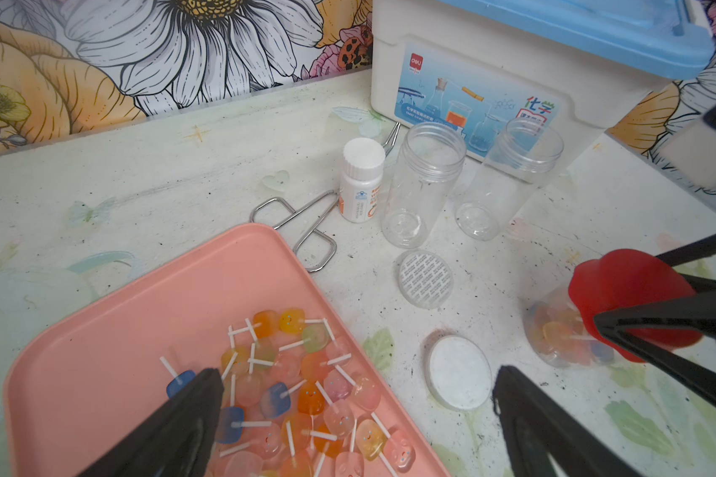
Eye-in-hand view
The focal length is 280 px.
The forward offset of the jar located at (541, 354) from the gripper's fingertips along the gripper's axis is 118 mm.
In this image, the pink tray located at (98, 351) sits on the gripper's left.
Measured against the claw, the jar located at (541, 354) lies right.
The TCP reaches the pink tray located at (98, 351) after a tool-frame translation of 215 mm to the left, 103 mm down and 100 mm forward.
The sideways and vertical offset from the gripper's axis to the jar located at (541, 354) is 164 mm to the right and 128 mm down.
